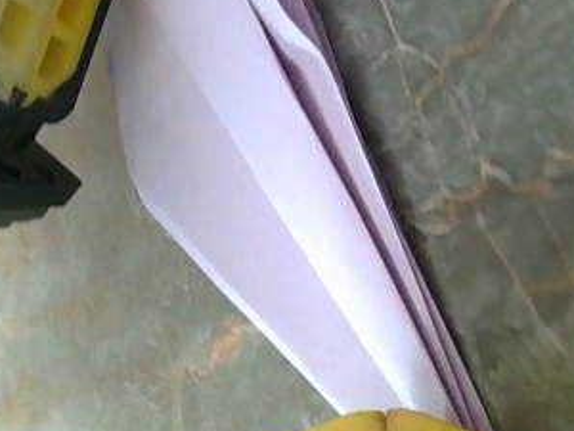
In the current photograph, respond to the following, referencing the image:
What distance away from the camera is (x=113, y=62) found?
192mm

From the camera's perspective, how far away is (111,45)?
19.0 centimetres

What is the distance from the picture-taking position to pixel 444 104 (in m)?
0.09

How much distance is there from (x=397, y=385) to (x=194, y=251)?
0.07 meters

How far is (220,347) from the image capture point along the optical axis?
161mm

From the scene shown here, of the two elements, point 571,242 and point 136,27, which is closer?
point 571,242

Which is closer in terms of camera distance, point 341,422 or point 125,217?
point 341,422

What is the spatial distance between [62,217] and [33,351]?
130 mm

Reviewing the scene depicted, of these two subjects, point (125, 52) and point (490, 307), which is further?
point (125, 52)

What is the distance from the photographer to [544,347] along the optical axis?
0.252 feet

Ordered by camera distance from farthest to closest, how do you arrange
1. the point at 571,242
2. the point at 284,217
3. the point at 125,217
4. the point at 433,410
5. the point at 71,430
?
1. the point at 71,430
2. the point at 125,217
3. the point at 284,217
4. the point at 433,410
5. the point at 571,242

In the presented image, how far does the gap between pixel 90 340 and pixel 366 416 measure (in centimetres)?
19.8

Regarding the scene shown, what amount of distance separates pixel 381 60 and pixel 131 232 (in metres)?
0.13

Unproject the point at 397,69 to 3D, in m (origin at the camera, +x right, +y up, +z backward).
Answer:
(0.014, 0.018, -0.092)

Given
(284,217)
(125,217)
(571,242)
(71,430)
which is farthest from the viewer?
(71,430)

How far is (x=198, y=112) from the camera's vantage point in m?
0.14

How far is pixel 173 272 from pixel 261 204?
6.1 centimetres

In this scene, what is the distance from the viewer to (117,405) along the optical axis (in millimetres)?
251

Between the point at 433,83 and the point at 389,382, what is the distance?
41mm

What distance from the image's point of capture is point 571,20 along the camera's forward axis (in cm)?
6.6

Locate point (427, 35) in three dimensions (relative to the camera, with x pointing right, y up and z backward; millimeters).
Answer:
(16, 21, -86)

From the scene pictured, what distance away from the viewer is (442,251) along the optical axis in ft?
0.29

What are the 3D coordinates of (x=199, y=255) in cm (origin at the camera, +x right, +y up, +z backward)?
(-1.8, -0.8, -16.2)
